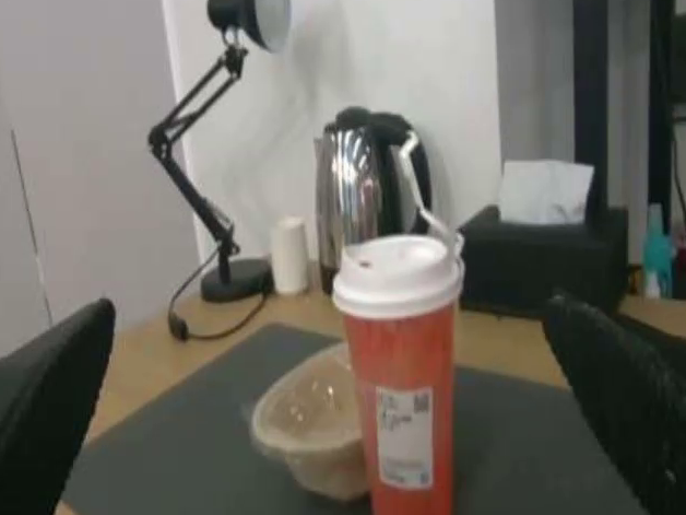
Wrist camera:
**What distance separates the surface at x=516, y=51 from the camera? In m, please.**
0.882 metres

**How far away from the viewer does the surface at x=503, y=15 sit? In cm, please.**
84.9 centimetres

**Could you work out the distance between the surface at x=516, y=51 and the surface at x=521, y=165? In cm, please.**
15.8 centimetres

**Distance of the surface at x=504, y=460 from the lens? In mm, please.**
524 millimetres

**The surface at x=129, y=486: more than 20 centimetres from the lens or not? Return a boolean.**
true

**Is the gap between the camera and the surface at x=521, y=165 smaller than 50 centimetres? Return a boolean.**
false

